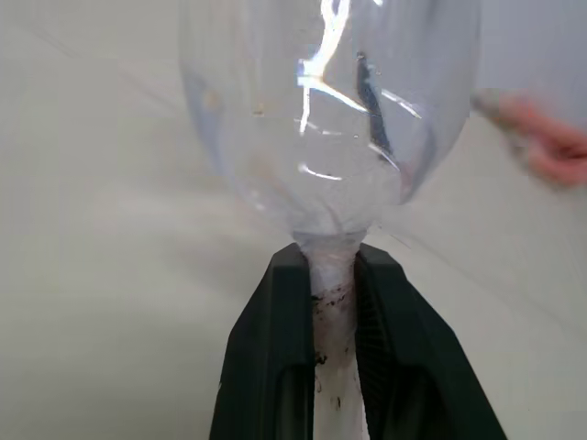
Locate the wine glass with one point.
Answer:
[330, 127]

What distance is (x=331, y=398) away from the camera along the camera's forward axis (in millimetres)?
82

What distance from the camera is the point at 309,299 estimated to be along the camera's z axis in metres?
0.068

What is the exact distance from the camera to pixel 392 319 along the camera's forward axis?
0.065 meters

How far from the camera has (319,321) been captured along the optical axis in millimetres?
79

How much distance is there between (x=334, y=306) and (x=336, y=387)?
0.064 ft

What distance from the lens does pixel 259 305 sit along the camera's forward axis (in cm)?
6.9

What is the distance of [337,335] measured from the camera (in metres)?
0.080

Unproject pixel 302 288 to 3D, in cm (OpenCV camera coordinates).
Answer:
(0.3, 1.3, 6.9)

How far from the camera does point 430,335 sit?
0.210ft

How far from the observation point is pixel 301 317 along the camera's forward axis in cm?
6.4

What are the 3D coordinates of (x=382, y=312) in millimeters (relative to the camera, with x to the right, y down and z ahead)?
(18, 17, 66)
